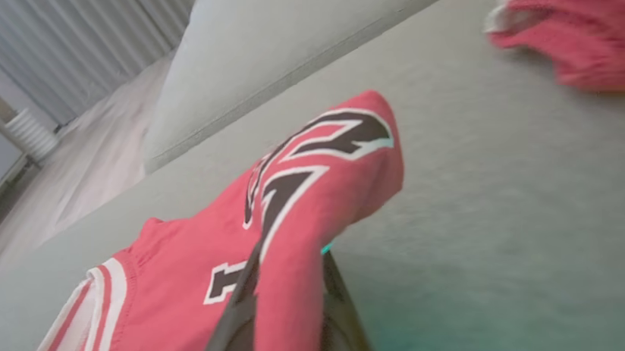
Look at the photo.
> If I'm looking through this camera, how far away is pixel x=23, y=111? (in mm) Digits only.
2854
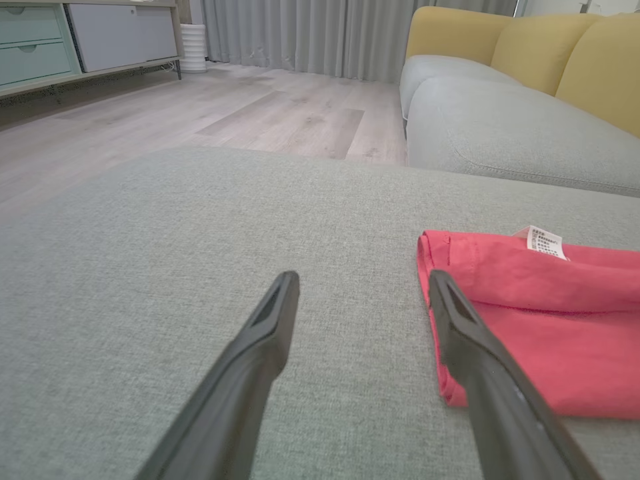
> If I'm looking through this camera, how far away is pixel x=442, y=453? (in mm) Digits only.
126
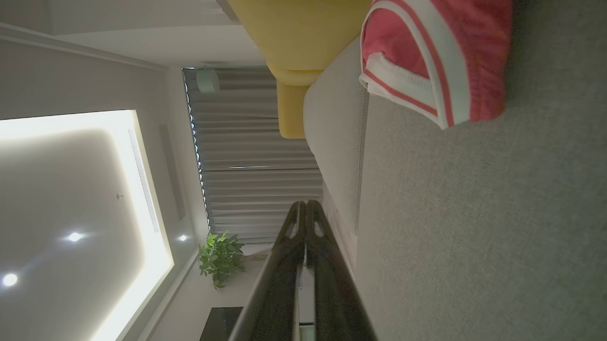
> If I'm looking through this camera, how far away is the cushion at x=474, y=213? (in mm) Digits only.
154
